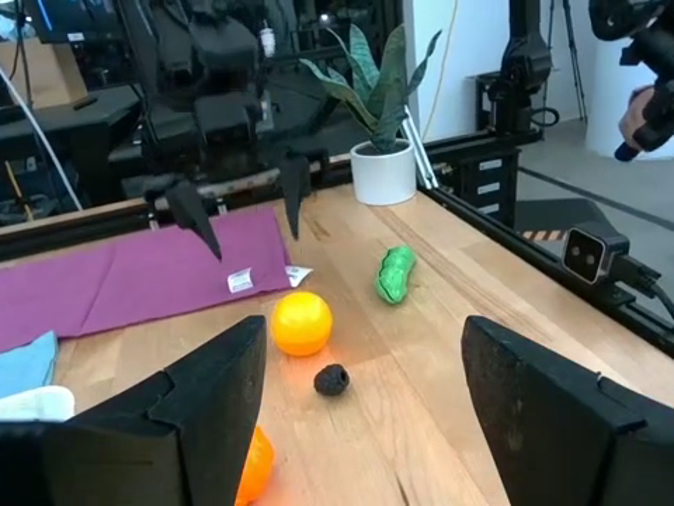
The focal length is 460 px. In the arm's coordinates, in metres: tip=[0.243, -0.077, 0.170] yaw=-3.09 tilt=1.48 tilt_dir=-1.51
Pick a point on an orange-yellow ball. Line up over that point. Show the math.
Orange-yellow ball: pixel (302, 314)
Where the gripper would land: below the picture
Offset right in the picture: about -0.050 m
Offset up in the picture: about 0.231 m
Picture right, in the arm's axes = (cos(yaw), sin(yaw)) = (cos(-3.09), sin(-3.09)) = (-0.999, -0.052)
Picture up, in the arm's axes = (-sin(yaw), cos(yaw)) = (0.052, -0.999)
Move = offset right * picture right + offset up * picture up = -0.050 * (-0.999, -0.052) + 0.231 * (0.052, -0.999) = (0.062, -0.228) m
New position = tip + move = (0.243, -0.077) + (0.062, -0.228) = (0.305, -0.305) m
Length of the move = sqrt(0.062^2 + (-0.228)^2) = 0.236 m
Lined up already (within 0.02 m)? 0.236 >= 0.02, so no
